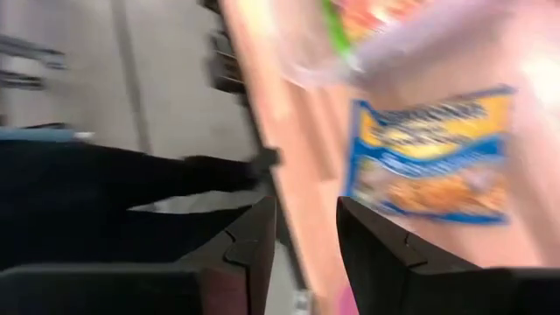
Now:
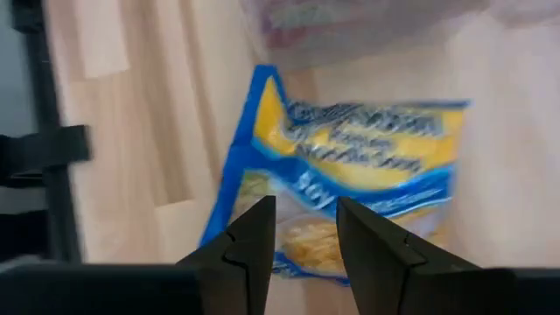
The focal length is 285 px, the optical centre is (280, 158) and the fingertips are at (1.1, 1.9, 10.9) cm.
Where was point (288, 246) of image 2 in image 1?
[388, 196]
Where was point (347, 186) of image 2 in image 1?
[416, 159]
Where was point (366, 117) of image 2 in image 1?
[426, 114]
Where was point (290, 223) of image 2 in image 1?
[386, 182]
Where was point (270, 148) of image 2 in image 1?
[369, 143]
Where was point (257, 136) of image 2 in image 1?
[361, 139]
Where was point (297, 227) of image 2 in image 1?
[391, 184]
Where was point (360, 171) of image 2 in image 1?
[425, 148]
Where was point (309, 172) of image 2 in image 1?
[391, 154]
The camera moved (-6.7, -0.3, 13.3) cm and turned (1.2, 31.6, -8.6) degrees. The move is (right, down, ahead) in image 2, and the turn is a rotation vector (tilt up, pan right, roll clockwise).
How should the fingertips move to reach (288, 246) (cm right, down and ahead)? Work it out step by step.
In image 1: (388, 196)
Lens distortion: small
Without the rotation = (388, 196) rotated by (-1.2, -31.6, 8.6) degrees = (219, 204)
Disparity in x = 219 - 288 = -69 px
Pixels from centre = 219 - 280 = -61 px
Depth = (focal length * move right - pixels from centre * move ahead) / disparity = (285 * (-6.7) - (-61) * 13.3) / (-69) = (-1909.5 - (-811.3)) / (-69) = -1098.2 / (-69) = 15.9 cm
Right of the camera = (x - centre x) * depth / focal length = (288 - 280) * 15.9 / 285 = 0.4 cm
Down from the camera = (y - centre y) * depth / focal length = (246 - 158) * 15.9 / 285 = 4.9 cm
Offset = (right, down, depth) - fingertips = (0.4, 4.9, 15.9) - (1.1, 1.9, 10.9) = (-0.7, 3.0, 5.0) cm
Would closing now pinch that exact spot? no
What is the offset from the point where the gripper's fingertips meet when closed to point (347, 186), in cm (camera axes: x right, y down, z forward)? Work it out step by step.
In image 1: (416, 159)
Lens distortion: small
Without the rotation = (416, 159) rotated by (-1.2, -31.6, 8.6) degrees = (248, 172)
Disparity in x = 248 - 347 = -99 px
Pixels from centre = 248 - 280 = -32 px
Depth = (focal length * move right - pixels from centre * move ahead) / disparity = (285 * (-6.7) - (-32) * 13.3) / (-99) = (-1909.5 - (-425.6)) / (-99) = -1483.9 / (-99) = 15.0 cm
Right of the camera = (x - centre x) * depth / focal length = (347 - 280) * 15.0 / 285 = 3.5 cm
Down from the camera = (y - centre y) * depth / focal length = (186 - 158) * 15.0 / 285 = 1.5 cm
Offset = (right, down, depth) - fingertips = (3.5, 1.5, 15.0) - (1.1, 1.9, 10.9) = (2.4, -0.4, 4.1) cm
Would closing now pinch that exact spot? no
